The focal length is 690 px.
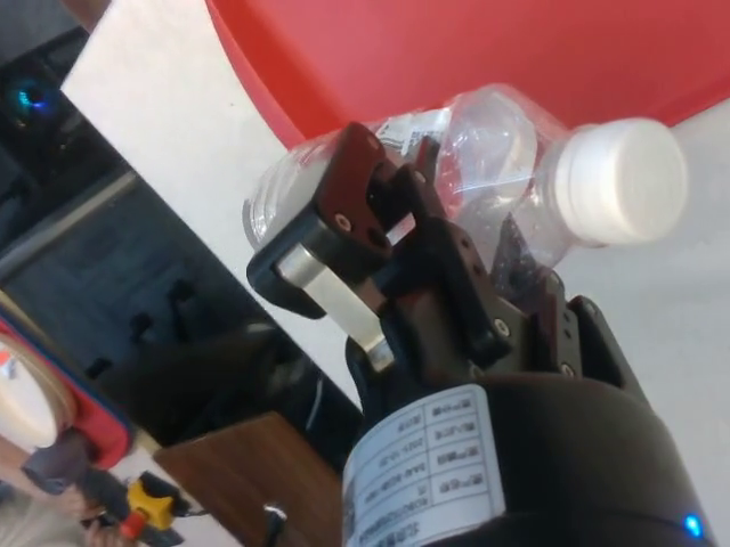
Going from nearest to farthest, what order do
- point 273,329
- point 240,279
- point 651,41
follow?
point 651,41 → point 240,279 → point 273,329

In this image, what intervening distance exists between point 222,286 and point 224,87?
4.990 ft

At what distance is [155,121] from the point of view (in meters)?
0.617

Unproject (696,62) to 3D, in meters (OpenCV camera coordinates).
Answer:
(0.182, -0.124, 0.386)

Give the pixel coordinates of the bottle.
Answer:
(479, 154)

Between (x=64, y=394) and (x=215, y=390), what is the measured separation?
668mm

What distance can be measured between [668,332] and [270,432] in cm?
58.2

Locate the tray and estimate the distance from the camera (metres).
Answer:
[479, 58], 0.444 metres

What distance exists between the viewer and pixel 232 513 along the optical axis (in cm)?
116.4

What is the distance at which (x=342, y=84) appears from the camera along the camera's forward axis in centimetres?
50.2

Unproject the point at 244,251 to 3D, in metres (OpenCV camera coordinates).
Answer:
(-0.118, -0.033, 0.671)

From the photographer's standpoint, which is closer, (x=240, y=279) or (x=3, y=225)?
(x=240, y=279)

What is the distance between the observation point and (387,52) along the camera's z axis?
0.472 meters

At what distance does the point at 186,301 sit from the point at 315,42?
1763 mm

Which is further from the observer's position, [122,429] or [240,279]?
[122,429]

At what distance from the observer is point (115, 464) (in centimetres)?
124.6

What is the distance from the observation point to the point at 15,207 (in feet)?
4.747

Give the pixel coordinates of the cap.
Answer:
(616, 181)

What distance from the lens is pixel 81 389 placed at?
115.1 centimetres

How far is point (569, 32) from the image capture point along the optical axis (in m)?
0.408
